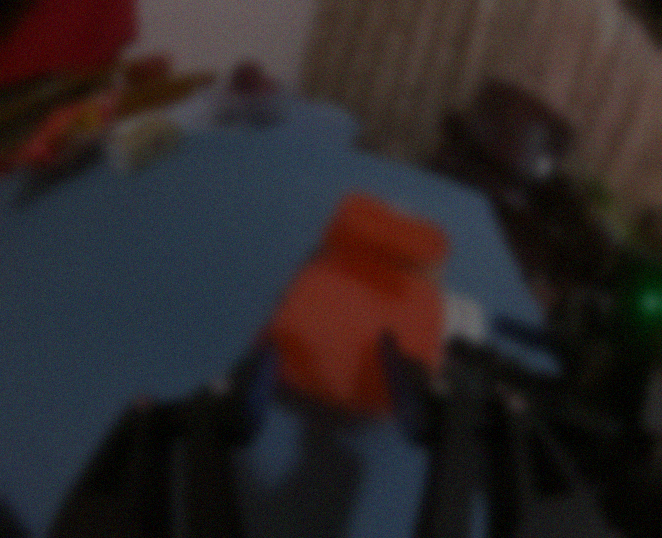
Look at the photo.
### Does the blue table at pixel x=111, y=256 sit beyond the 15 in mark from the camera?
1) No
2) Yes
1

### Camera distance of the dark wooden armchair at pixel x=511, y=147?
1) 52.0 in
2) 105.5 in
1

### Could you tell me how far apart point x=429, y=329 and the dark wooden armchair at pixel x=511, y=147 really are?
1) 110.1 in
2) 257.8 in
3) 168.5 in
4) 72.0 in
4

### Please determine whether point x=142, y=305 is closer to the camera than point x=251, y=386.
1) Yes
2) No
2

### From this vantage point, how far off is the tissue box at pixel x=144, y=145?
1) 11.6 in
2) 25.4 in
1

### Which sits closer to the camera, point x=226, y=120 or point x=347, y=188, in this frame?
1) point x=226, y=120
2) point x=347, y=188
2

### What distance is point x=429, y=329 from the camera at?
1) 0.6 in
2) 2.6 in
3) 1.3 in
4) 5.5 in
4

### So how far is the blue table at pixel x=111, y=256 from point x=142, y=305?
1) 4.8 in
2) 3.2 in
2

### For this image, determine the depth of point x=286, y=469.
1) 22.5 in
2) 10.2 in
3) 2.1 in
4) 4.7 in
4

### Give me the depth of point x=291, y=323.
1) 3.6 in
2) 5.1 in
2

